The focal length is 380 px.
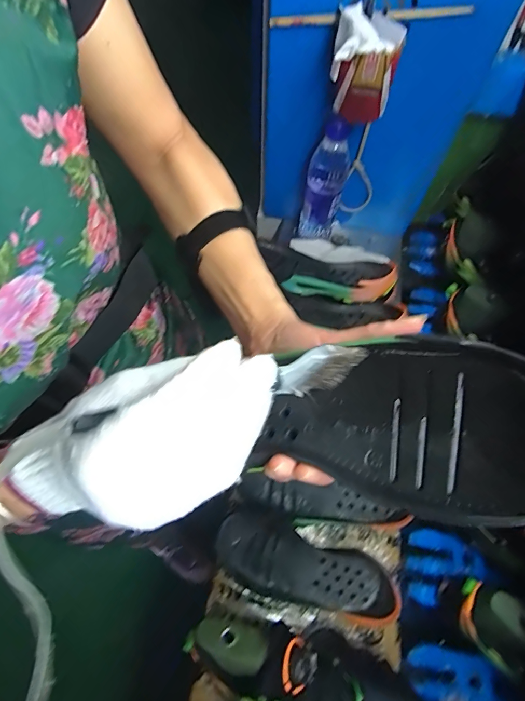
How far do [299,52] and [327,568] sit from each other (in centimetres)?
74.5

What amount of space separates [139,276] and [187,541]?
2.984 ft

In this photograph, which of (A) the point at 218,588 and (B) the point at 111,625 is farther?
(B) the point at 111,625

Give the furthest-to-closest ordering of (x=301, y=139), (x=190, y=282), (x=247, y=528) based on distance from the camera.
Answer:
(x=301, y=139) > (x=247, y=528) > (x=190, y=282)

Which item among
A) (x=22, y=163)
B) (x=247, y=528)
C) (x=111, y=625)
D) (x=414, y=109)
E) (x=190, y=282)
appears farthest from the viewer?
(x=111, y=625)

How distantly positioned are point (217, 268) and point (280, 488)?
34.5cm

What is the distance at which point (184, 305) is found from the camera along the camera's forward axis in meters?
0.438

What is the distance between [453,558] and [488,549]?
0.165 ft

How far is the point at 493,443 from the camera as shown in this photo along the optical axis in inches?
7.05

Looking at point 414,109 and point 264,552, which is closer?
point 264,552

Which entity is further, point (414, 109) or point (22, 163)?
point (414, 109)

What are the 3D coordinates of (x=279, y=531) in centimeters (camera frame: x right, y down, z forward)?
(2.2, 23.7, 49.5)

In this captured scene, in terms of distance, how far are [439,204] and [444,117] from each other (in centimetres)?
22.7

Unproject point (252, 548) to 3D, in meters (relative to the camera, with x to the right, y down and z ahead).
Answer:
(-0.012, 0.255, 0.489)

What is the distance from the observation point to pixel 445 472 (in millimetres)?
188

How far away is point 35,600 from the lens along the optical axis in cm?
27.4

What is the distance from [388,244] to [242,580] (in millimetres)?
637

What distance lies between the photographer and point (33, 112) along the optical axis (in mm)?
172

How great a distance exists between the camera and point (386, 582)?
461 mm

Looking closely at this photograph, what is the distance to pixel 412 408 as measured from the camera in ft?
0.705

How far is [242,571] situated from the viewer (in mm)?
477

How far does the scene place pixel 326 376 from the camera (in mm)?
243

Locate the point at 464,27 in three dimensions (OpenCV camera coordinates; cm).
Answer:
(25.3, -40.4, 47.6)
